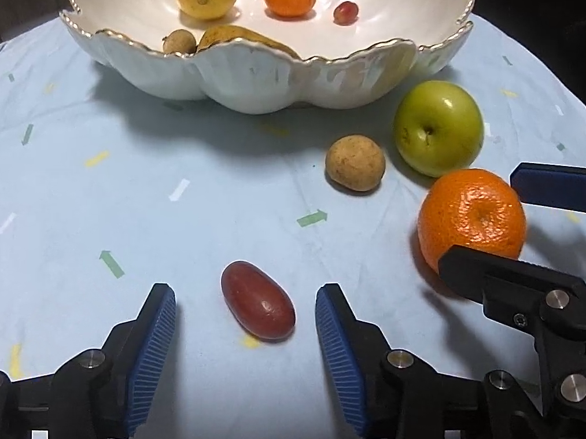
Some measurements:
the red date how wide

For the red date, the width is 19 millimetres.

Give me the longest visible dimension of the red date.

The overall length of the red date works out to 33 millimetres.

